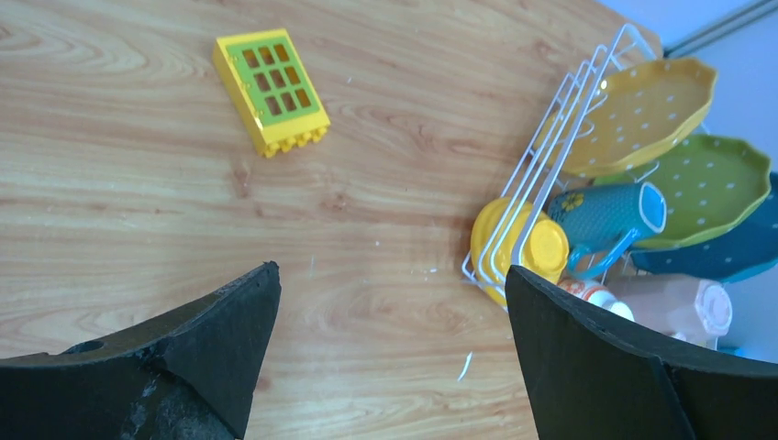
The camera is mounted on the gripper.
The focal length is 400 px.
Imagine someone sliding the small yellow grid block at pixel column 261, row 69 over to the blue mug. Right or left, in the image?
Answer: right
Would advancing the gripper 33 cm along its pointing direction carry the fingertips beyond the point level with the blue mug?
Answer: yes
If the blue mug were slid to the small yellow grid block at pixel column 261, row 69, which way would it move in the image, down or up?
Answer: up
